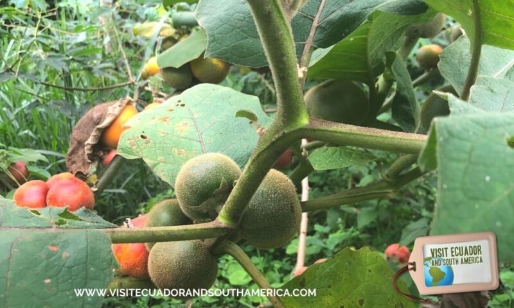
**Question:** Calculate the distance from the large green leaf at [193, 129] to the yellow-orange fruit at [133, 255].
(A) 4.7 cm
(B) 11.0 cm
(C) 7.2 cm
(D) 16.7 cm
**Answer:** B

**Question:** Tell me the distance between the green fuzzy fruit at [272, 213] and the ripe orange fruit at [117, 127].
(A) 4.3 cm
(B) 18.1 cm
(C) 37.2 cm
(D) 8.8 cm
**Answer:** C

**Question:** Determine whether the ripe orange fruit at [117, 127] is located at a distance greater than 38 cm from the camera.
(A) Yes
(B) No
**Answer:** A

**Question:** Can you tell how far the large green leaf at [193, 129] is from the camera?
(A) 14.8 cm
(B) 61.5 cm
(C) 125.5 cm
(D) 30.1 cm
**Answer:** B

